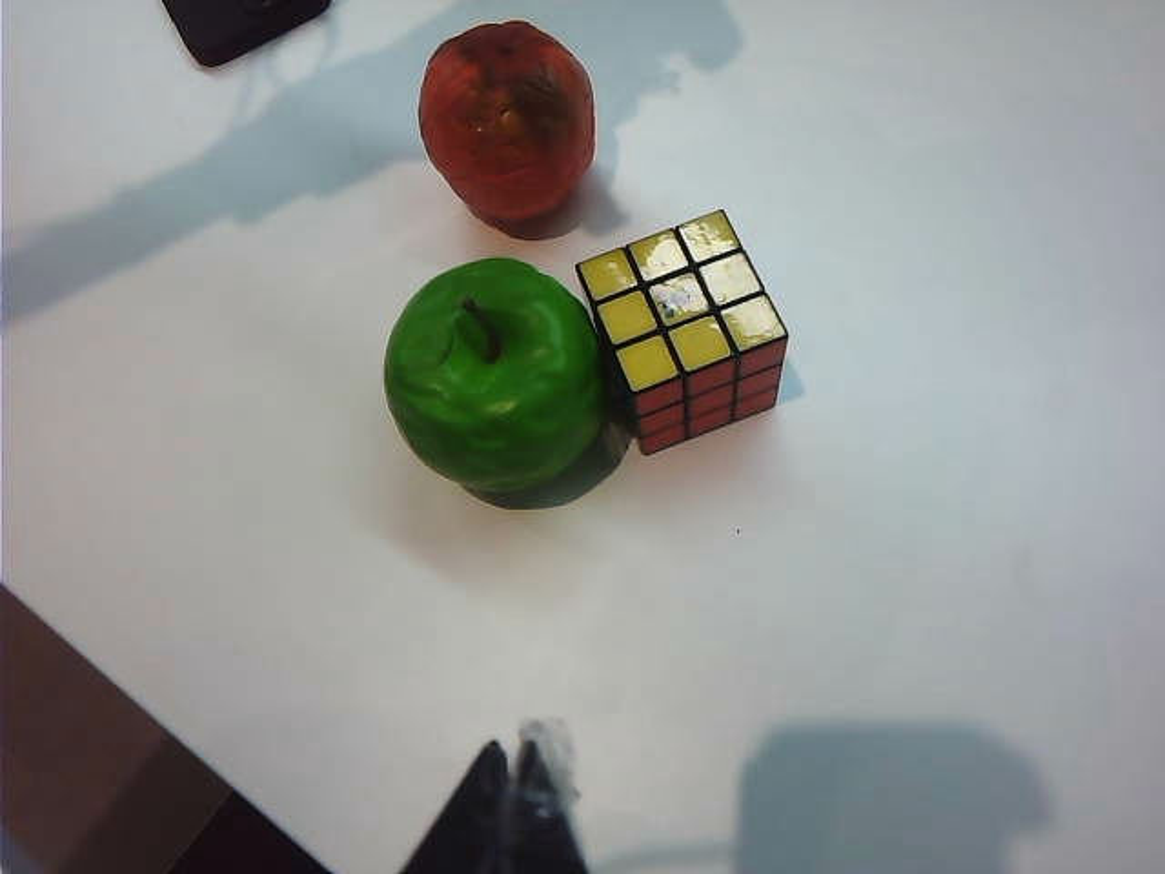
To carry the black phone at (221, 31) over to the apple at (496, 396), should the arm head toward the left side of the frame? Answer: no
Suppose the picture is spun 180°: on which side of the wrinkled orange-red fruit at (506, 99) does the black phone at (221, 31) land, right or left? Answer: right
